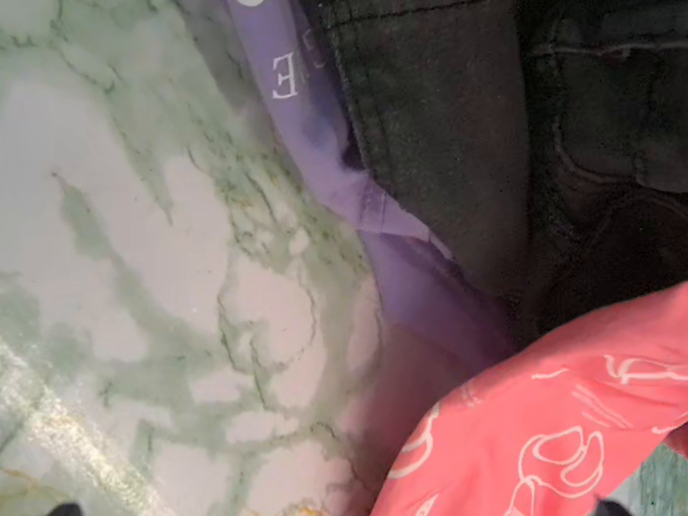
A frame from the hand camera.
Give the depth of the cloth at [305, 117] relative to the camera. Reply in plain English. Roughly 17.0 centimeters.
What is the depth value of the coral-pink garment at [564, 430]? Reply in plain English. About 25.1 centimeters.
